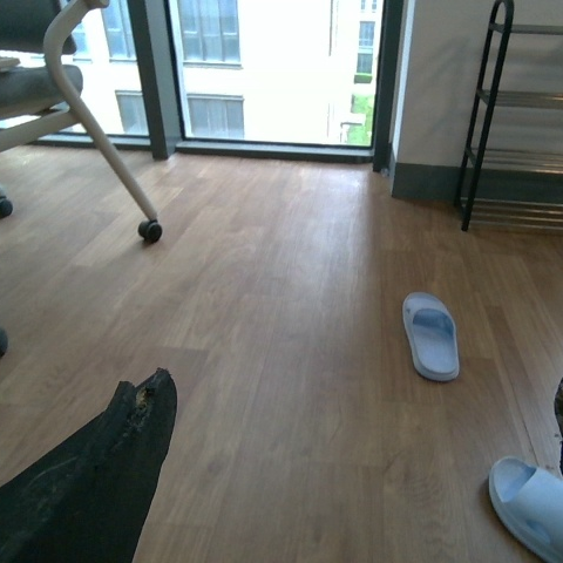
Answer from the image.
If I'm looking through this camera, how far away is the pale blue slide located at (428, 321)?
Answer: The pale blue slide located at (428, 321) sits 0.931 meters from the camera.
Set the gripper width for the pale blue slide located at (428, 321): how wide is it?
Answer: The real width of the pale blue slide located at (428, 321) is roughly 0.095 meters.
